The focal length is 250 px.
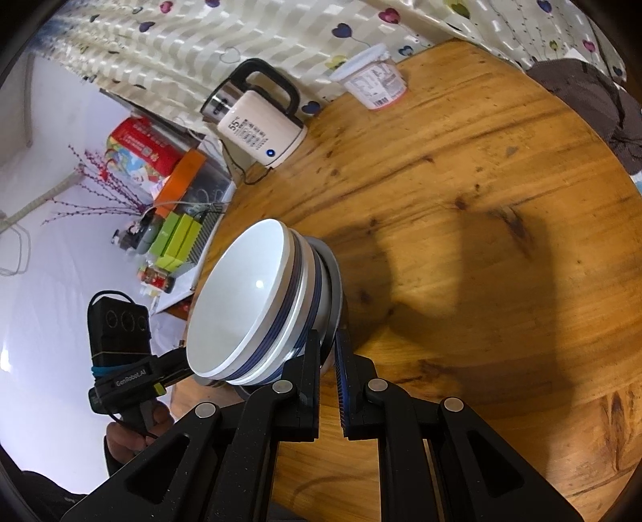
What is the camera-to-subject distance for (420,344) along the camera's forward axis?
0.505ft

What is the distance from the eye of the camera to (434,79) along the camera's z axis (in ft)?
0.896

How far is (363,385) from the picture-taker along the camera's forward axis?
0.258 ft

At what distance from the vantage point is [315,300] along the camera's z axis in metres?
0.124

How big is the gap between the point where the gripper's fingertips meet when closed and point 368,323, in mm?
73

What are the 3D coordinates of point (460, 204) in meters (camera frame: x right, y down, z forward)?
(0.115, -0.056, 0.174)

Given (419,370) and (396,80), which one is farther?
(396,80)

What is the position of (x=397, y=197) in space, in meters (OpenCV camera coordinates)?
(0.076, -0.075, 0.228)

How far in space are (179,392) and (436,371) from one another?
50.1 cm

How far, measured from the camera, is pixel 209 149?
0.770 m

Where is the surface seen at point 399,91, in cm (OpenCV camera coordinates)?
(12.7, -29.1, 30.3)

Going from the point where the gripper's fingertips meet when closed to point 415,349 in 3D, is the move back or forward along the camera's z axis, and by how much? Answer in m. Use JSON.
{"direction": "forward", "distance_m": 0.025}

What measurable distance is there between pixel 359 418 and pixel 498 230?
0.518 ft

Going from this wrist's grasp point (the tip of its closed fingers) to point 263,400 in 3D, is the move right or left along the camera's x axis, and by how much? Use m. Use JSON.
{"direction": "left", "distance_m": 0.019}

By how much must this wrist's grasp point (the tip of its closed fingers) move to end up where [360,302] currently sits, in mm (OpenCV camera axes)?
(33, -11, 78)

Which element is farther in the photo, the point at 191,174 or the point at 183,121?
the point at 191,174

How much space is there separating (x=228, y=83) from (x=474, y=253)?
21.89 inches

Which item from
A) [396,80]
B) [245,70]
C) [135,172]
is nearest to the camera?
[396,80]

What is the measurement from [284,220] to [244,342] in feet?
0.962

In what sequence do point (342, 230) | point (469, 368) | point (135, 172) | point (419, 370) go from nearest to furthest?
point (469, 368) → point (419, 370) → point (342, 230) → point (135, 172)

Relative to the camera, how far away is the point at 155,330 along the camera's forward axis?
3.568 feet

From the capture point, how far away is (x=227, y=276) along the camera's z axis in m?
0.190

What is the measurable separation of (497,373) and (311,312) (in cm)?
11.6

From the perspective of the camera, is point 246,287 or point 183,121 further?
point 183,121

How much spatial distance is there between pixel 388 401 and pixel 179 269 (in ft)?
2.799

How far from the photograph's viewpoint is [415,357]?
5.99 inches

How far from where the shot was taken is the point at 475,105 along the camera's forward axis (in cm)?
19.7
